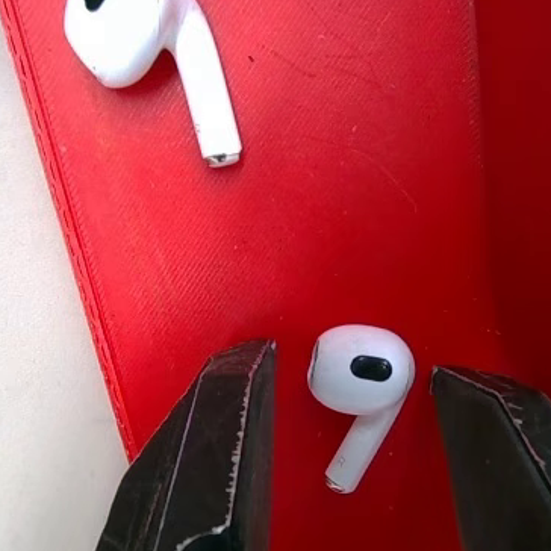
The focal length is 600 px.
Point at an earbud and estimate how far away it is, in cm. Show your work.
Position in the image: (361, 368)
Edge pixels: (311, 389), (392, 423)
Span in pixels = √((392 - 311)² + (423 - 389)²) = 88 px
Physical span ≈ 1.6 cm
Distance = focal length × physical span / span in pixels = 600 × 1.6 / 88 = 10.9 cm
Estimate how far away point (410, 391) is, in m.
0.108
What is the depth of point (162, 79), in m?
0.091
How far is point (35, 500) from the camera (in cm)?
10.8
